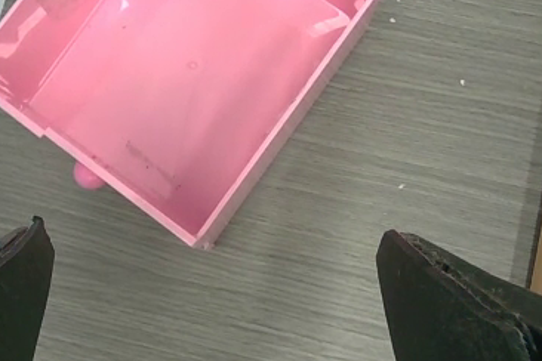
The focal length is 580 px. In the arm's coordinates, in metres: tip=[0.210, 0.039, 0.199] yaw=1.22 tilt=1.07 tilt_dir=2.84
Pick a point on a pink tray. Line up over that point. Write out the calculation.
Pink tray: at (181, 30)
Going straight down, the gripper lands at: (250, 267)
Error right in the image ≈ -0.041 m
Error up in the image ≈ 0.142 m
Image right, in the arm's axes = (cos(yaw), sin(yaw)) = (cos(1.22), sin(1.22)) = (0.344, 0.939)
Image up, in the arm's axes = (-sin(yaw), cos(yaw)) = (-0.939, 0.344)
Move = error right × image right + error up × image up = -0.041 × (0.344, 0.939) + 0.142 × (-0.939, 0.344) = (-0.147, 0.010) m
Target = tip + move = (0.210, 0.039) + (-0.147, 0.010) = (0.063, 0.049) m
Distance to move = √((-0.147)² + 0.010²) = 0.147 m
Already lined up (within 0.02 m)? 0.147 ≥ 0.02, so no
